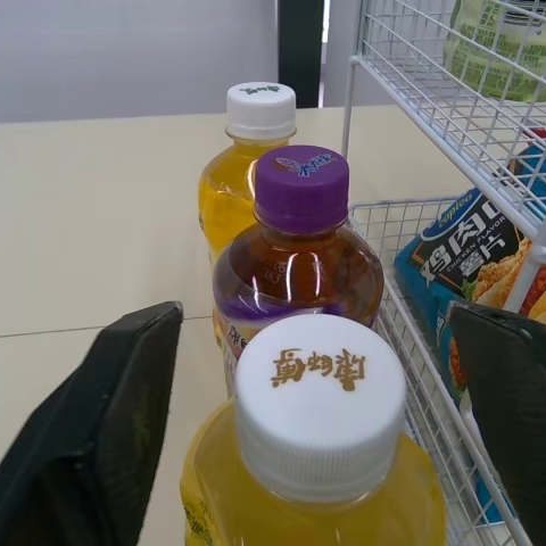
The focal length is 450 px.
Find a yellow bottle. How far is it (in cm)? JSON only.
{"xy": [306, 460], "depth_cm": 6.8}
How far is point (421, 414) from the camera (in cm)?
23.9
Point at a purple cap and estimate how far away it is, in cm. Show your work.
Position in the image: (302, 181)
Endpoints: (255, 189), (347, 189)
Apparent size = 347 - 255 = 92 px
Real size ≈ 2.8 cm
Depth = focal length · real size / apparent size = 450 · 2.8 / 92 = 13.7 cm
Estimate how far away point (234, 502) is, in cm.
8.4
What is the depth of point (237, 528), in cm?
8.3
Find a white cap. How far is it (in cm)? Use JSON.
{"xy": [319, 429], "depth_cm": 6.8}
